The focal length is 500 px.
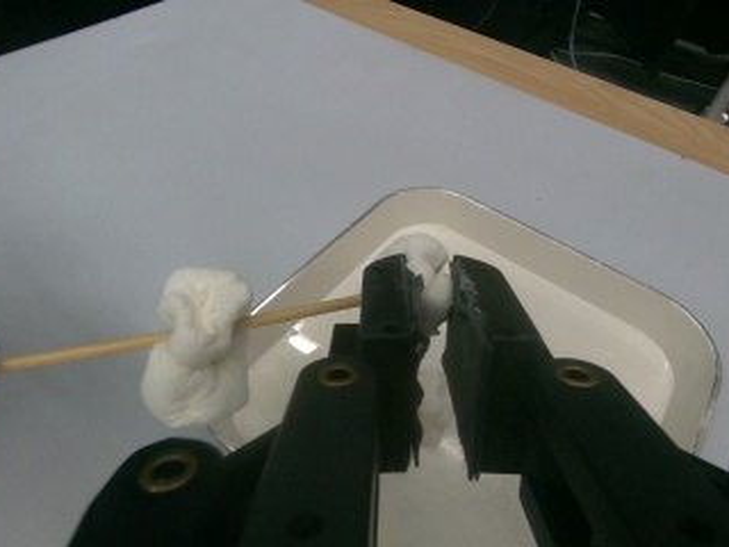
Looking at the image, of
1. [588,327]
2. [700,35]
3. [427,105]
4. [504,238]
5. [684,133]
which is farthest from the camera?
[700,35]

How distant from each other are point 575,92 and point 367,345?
370 millimetres

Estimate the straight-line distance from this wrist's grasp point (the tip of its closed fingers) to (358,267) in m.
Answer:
0.114

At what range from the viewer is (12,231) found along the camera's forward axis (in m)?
0.238

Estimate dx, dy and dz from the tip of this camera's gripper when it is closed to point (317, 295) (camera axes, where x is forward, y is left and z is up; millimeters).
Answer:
(98, 32, -3)

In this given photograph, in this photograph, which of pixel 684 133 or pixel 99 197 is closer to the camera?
pixel 99 197

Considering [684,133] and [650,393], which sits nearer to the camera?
[650,393]

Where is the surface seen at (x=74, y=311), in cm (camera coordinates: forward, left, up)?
(20.8, 12.0, -1.6)

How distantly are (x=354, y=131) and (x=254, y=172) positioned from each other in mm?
67

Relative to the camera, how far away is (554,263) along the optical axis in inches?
8.47

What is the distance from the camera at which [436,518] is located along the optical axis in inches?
6.15

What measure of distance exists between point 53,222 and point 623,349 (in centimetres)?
26.5

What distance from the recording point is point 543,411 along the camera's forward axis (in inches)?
2.67

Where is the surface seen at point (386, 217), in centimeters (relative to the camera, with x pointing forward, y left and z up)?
(23.1, -1.0, 2.6)

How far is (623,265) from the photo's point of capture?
0.231 metres

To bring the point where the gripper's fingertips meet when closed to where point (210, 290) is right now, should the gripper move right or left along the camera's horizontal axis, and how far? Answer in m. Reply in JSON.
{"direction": "left", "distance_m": 0.037}

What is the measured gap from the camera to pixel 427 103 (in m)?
0.319

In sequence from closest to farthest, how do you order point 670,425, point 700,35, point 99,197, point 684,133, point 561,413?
point 561,413 < point 670,425 < point 99,197 < point 684,133 < point 700,35

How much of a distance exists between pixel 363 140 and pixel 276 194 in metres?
0.067

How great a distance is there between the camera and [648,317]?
19.8 cm

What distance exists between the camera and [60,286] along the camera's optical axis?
21.7cm

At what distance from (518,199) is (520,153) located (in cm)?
4.1

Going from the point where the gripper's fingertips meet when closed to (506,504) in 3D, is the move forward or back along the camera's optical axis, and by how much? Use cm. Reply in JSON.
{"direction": "forward", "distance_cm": 4.7}

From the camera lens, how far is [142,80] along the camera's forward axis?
1.080 ft

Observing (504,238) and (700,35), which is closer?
(504,238)

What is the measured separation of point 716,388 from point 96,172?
299mm

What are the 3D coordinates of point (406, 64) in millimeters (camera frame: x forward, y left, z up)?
(353, -30, 149)
